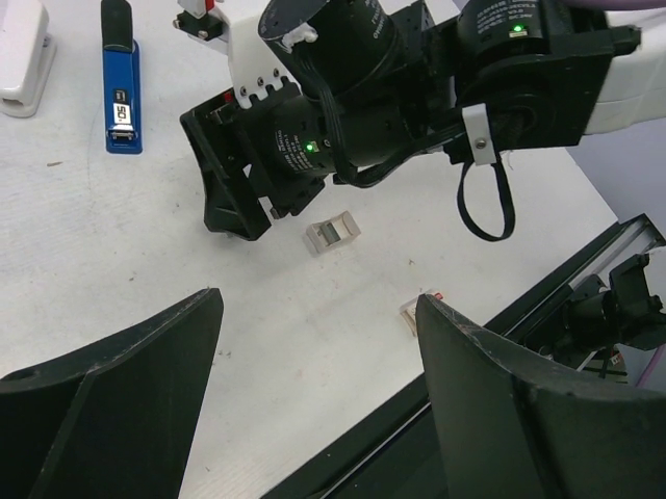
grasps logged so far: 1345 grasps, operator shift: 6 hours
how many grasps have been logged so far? 1345 grasps
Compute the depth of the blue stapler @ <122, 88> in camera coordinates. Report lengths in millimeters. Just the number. 380
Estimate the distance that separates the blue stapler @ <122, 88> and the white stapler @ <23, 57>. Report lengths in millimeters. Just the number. 81
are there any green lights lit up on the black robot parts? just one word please yes
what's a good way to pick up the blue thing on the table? grip it across its narrow sides near the middle and lift it without squeezing the top down.
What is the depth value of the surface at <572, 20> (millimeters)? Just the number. 182
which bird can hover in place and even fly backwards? a hummingbird
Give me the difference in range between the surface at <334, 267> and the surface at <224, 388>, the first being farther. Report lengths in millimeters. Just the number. 85
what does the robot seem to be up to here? handling stationery on a table
